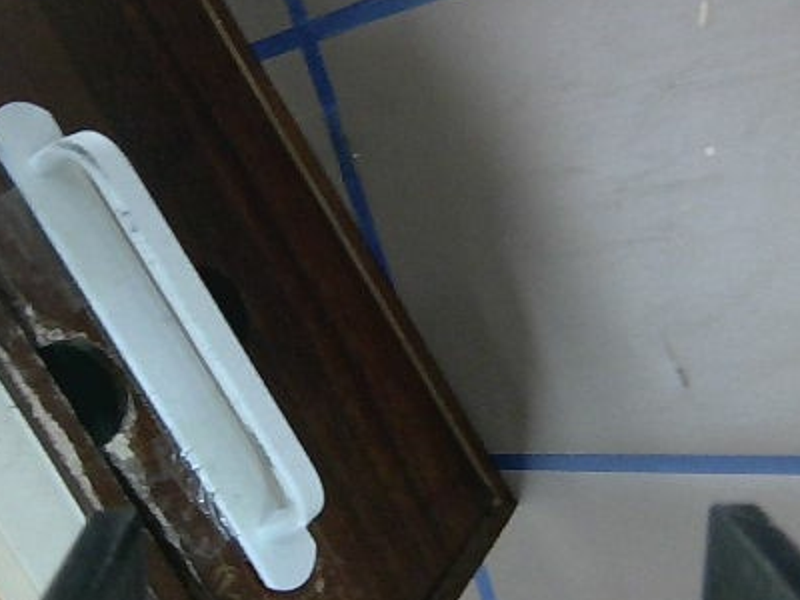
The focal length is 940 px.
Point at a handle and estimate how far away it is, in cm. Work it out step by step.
Position in the image: (103, 223)
Edges: (29, 104), (313, 563)
Span in the image = √((313 − 29)² + (563 − 104)²) = 540 px
Actual span ≈ 20.2 cm
Depth = focal length × actual span ÷ span in the image = 940 × 20.2 ÷ 540 = 35.2 cm
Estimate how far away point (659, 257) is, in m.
0.401
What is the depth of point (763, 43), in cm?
34.7
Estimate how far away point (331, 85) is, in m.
0.449
